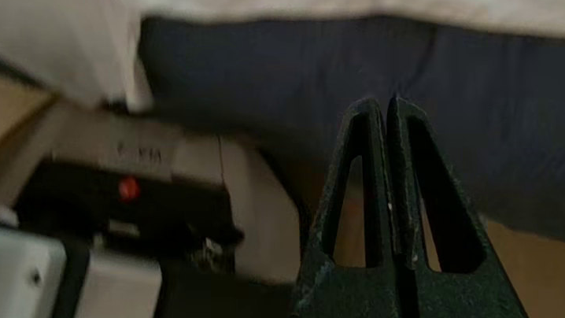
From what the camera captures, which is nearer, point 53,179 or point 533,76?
point 533,76

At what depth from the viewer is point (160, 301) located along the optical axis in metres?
0.346

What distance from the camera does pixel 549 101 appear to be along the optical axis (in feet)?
1.031

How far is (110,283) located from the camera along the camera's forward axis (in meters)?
0.351

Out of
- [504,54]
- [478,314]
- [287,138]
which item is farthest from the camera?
[287,138]

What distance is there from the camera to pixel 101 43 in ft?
1.308

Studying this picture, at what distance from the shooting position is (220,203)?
2.236ft

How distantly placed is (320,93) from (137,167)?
40.7 centimetres

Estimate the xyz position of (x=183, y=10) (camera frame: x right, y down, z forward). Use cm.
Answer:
(-6.6, -10.1, 34.9)

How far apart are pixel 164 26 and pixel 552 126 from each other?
27.9 centimetres

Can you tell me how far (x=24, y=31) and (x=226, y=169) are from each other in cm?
30.7

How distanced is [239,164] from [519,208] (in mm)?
383

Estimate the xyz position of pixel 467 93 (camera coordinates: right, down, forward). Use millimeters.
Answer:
(126, -45, 333)

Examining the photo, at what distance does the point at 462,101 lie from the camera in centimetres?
33.6

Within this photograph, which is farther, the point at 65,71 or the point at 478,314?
the point at 65,71

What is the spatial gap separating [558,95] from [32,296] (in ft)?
1.235

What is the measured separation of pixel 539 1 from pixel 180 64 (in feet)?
0.833

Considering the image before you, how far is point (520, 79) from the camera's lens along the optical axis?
31.5 cm

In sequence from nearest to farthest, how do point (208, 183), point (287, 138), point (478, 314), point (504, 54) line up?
1. point (478, 314)
2. point (504, 54)
3. point (287, 138)
4. point (208, 183)

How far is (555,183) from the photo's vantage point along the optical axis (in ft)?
1.157

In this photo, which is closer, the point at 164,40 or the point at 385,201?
the point at 385,201

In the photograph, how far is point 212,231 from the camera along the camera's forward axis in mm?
684

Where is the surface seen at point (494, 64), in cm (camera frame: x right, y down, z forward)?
(13.9, -6.2, 31.6)
